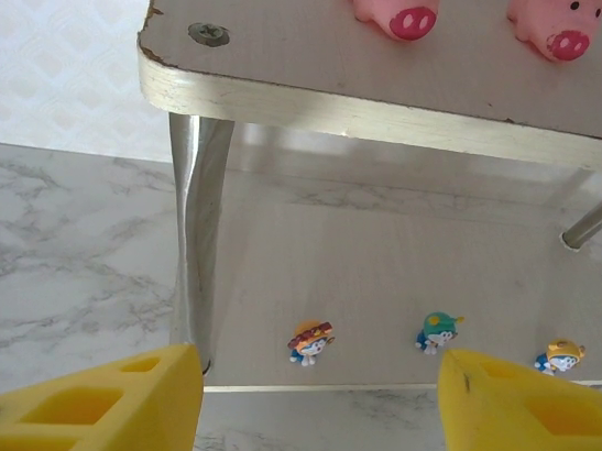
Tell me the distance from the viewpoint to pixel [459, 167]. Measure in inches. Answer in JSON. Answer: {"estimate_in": 23.5}
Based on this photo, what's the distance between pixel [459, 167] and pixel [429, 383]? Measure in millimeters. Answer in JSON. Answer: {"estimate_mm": 328}
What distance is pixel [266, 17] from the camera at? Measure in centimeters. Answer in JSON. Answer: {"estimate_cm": 14.6}
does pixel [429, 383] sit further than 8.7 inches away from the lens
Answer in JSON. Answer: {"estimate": true}
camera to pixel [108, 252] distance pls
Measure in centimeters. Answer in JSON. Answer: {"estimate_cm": 46.4}
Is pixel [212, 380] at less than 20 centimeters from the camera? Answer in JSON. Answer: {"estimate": false}
